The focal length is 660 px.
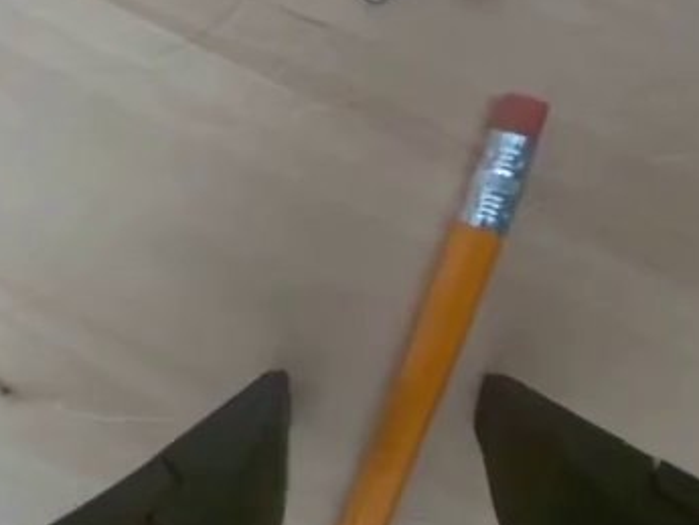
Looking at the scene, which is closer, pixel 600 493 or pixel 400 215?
pixel 600 493

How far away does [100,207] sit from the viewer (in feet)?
0.292

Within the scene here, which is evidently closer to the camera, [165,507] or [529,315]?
[165,507]

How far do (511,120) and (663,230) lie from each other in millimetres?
27

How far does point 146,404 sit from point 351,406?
0.030 meters

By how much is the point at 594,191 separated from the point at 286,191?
1.67 inches

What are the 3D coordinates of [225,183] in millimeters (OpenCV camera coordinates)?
(-17, -11, 89)

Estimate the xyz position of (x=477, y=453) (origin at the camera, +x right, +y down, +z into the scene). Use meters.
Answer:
(0.019, 0.029, 0.099)

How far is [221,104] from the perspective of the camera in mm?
87

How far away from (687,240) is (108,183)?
0.081 meters

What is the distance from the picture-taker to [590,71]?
88 mm

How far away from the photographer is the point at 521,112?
88mm

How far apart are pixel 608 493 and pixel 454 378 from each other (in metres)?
0.034

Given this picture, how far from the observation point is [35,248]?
9.0 centimetres

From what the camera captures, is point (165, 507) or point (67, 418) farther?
point (67, 418)

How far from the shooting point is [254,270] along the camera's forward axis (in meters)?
0.092

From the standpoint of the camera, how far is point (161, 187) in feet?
0.291

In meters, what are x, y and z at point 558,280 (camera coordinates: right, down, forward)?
(0.030, 0.003, 0.093)

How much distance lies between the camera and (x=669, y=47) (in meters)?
0.088

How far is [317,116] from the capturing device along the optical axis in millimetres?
88

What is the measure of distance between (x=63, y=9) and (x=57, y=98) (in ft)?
0.037
